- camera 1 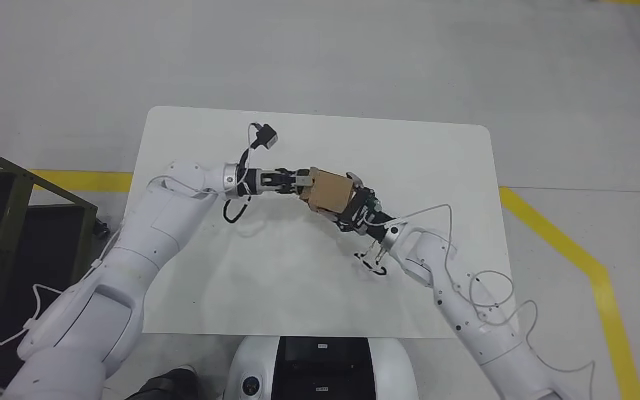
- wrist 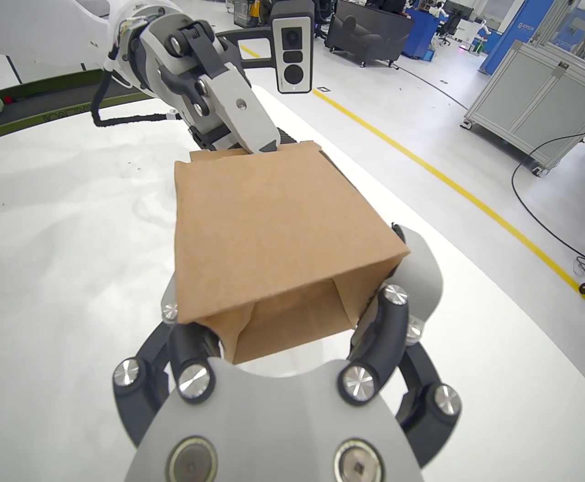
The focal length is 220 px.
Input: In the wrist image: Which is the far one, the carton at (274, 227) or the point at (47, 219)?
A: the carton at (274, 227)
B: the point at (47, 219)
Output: B
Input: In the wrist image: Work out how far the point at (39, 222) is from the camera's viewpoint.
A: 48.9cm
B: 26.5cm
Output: B
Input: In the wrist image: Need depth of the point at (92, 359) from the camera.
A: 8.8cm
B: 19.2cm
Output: B
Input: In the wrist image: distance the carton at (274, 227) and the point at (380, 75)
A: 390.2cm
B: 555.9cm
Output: A
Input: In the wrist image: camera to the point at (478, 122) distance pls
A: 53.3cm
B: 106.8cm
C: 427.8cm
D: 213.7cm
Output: D
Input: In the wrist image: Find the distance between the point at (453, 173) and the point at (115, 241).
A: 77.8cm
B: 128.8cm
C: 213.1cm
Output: C
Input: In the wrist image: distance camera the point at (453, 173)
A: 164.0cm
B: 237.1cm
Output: A
